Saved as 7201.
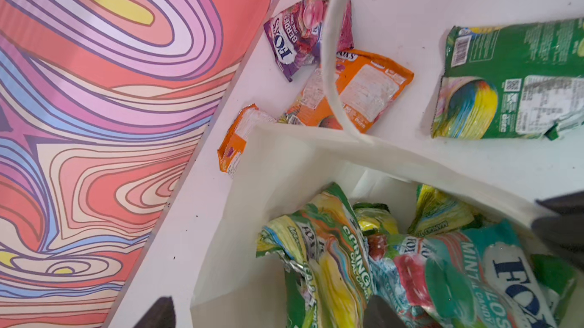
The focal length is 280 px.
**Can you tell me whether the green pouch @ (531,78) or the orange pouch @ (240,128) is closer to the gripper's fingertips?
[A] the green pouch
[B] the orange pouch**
A

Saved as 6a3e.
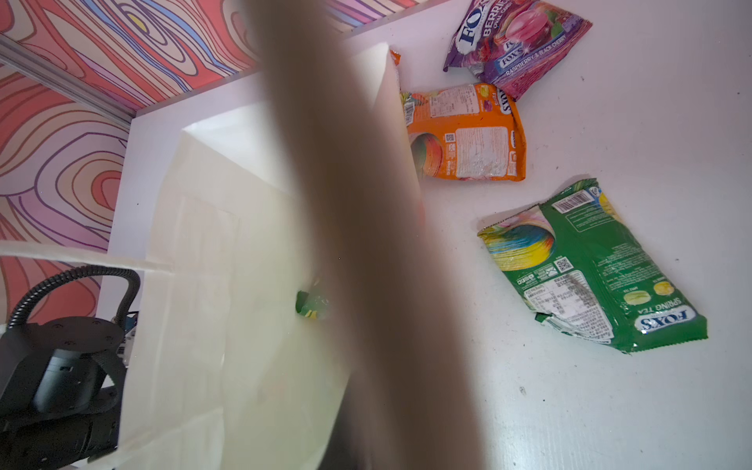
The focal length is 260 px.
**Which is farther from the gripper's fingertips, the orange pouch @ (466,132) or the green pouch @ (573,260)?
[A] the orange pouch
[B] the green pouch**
A

